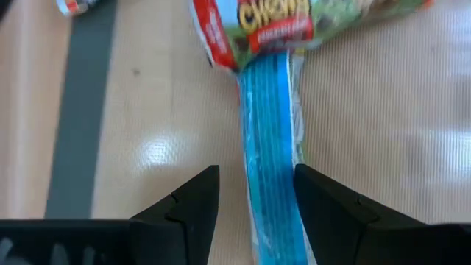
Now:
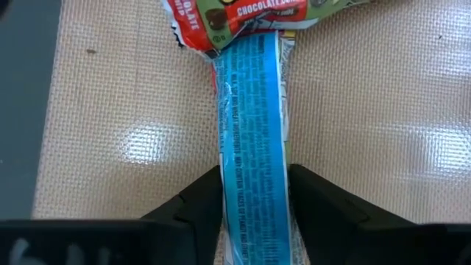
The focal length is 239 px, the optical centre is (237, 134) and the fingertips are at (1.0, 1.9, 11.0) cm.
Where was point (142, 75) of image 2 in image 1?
[177, 90]
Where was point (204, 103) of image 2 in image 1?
[229, 112]
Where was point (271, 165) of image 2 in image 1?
[285, 164]
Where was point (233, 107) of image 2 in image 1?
[253, 115]
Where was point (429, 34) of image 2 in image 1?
[423, 47]
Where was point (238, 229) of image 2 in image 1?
[261, 219]
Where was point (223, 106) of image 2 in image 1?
[246, 114]
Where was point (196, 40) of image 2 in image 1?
[223, 62]
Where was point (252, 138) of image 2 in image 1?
[269, 141]
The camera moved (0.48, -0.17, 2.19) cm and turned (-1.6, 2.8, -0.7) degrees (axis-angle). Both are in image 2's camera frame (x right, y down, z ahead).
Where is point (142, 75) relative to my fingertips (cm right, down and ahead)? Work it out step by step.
Same point in image 1: (177, 90)
Lens distortion: small
With the camera's turn undone = (177, 90) rotated by (1.6, -2.8, 0.7) degrees = (165, 82)
Shift in x = 165 - 142 = 23 px
Pixels from centre = 165 - 237 = -72 px
Depth = (focal length * move right - pixels from centre * move ahead) / shift = (239 * 0.48 - (-72) * 2.19) / 23 = (114.72 - (-157.68)) / 23 = 272.4 / 23 = 11.8 cm
Right of the camera = (x - centre x) * depth / focal length = (142 - 237) * 11.8 / 239 = -4.7 cm
Down from the camera = (y - centre y) * depth / focal length = (75 - 134) * 11.8 / 239 = -2.9 cm
From the fingertips = (right, down, depth) - fingertips = (-4.7, -2.9, 11.8) - (1.0, 1.9, 11.0) = (-5.7, -4.8, 0.8) cm
If I closed now, would that point be between the fingertips? no
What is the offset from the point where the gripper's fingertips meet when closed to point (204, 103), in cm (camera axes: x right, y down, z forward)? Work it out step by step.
Same point in image 1: (229, 112)
Lens distortion: small
With the camera's turn undone = (229, 112) rotated by (1.6, -2.8, 0.7) degrees = (218, 105)
Shift in x = 218 - 204 = 14 px
Pixels from centre = 218 - 237 = -19 px
Depth = (focal length * move right - pixels from centre * move ahead) / shift = (239 * 0.48 - (-19) * 2.19) / 14 = (114.72 - (-41.61)) / 14 = 156.33 / 14 = 11.2 cm
Right of the camera = (x - centre x) * depth / focal length = (204 - 237) * 11.2 / 239 = -1.5 cm
Down from the camera = (y - centre y) * depth / focal length = (103 - 134) * 11.2 / 239 = -1.5 cm
From the fingertips = (right, down, depth) - fingertips = (-1.5, -1.5, 11.2) - (1.0, 1.9, 11.0) = (-2.5, -3.4, 0.2) cm
If I closed now, would that point be between the fingertips? no
